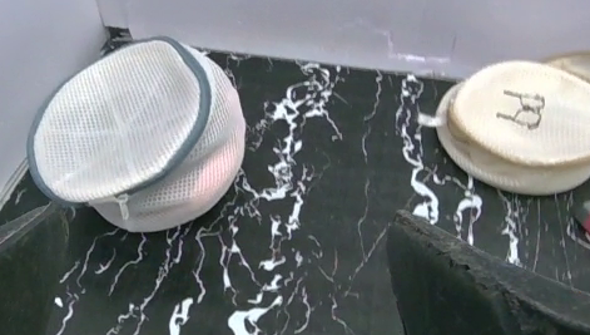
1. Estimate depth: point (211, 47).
68.7 centimeters
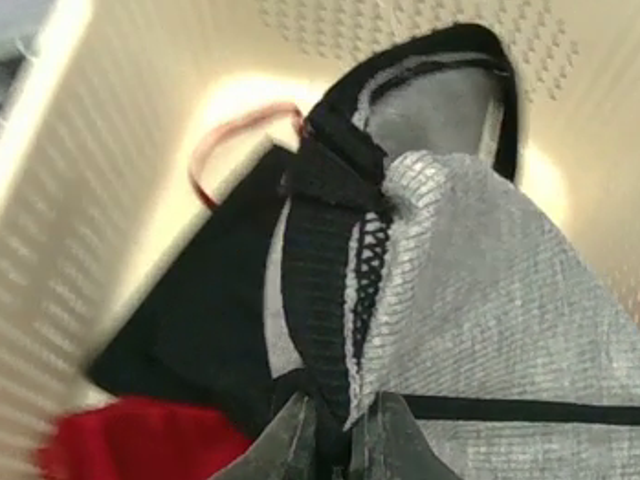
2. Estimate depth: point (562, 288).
17.4 centimeters
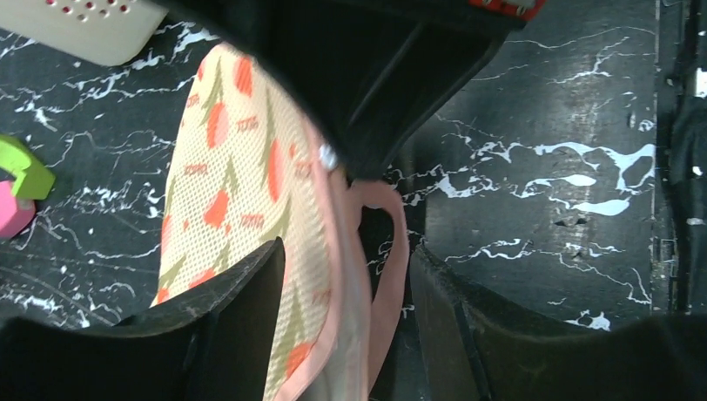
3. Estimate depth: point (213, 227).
21.7 centimeters
